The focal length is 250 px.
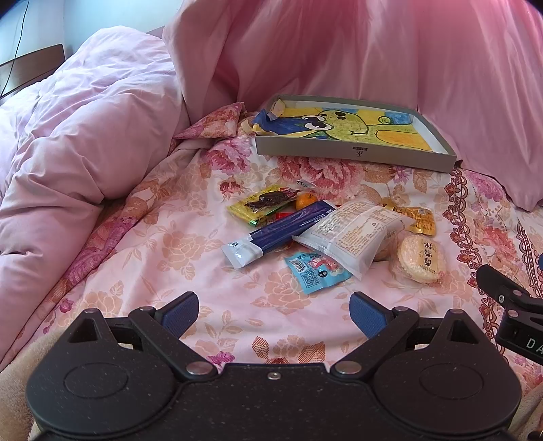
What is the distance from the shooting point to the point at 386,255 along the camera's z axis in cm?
30.6

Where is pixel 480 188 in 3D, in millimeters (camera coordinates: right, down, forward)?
(378, -83, 348)

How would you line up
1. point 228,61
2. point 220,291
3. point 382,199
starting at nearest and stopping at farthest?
point 220,291, point 382,199, point 228,61

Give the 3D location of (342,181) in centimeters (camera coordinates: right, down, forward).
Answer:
(11.3, -8.8, 41.1)

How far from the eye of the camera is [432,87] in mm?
479

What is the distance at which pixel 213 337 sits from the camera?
0.747 feet

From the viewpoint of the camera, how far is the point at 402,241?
1.005 ft

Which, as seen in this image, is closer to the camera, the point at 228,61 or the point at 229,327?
the point at 229,327

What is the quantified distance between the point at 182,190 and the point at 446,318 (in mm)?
435

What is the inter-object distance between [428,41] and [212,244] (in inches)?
27.35

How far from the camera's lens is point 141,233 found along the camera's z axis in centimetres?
33.8

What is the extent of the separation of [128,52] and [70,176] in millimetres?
456

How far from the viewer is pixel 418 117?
48.9cm

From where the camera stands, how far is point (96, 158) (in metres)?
0.29

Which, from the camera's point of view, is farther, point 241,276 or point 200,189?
point 200,189

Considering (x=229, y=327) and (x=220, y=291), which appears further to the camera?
(x=220, y=291)

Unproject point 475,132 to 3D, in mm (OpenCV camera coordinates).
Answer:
(524, -265, 466)

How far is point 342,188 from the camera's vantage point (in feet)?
1.35

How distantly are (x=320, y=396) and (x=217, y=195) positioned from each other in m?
0.40

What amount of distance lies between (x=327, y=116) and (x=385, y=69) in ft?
0.63

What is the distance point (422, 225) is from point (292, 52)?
532 millimetres

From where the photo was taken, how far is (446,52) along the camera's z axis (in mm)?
413

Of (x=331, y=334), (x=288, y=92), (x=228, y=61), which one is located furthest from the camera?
(x=288, y=92)
